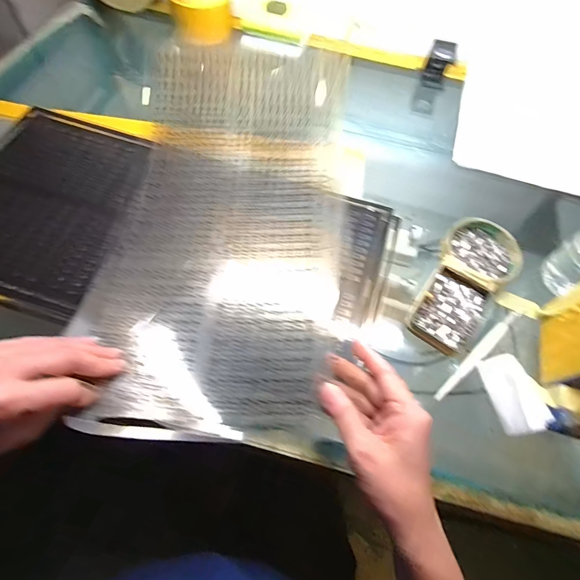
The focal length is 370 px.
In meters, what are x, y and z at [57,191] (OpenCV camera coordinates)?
(-0.277, -0.119, 0.438)

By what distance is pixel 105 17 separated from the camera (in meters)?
0.670

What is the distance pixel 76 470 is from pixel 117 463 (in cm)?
4.1

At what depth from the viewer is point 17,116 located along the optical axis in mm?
512

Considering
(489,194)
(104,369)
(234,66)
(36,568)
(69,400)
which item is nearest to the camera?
(69,400)

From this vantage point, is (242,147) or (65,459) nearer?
(65,459)

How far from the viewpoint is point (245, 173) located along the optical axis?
44.8cm

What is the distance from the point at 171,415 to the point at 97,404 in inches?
2.33

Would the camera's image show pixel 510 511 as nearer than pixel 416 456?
No

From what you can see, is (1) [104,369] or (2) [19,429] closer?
(2) [19,429]

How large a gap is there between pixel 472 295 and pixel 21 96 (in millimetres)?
755

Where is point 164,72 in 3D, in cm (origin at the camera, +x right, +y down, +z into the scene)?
(-17.2, -29.8, 49.4)

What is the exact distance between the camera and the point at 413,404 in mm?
281

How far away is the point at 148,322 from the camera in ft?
1.186

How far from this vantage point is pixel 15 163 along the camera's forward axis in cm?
46.1

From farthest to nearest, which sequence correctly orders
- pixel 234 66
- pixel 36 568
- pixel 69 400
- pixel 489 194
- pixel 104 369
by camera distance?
1. pixel 489 194
2. pixel 234 66
3. pixel 36 568
4. pixel 104 369
5. pixel 69 400

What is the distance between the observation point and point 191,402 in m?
0.329

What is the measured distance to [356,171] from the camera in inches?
18.01

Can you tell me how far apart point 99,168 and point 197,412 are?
0.330 meters

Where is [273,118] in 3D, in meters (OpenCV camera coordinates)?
(-0.022, -0.230, 0.482)

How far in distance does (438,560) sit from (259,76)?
56.1cm

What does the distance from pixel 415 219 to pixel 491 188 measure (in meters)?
0.228

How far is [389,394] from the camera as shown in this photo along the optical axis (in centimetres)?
29.1
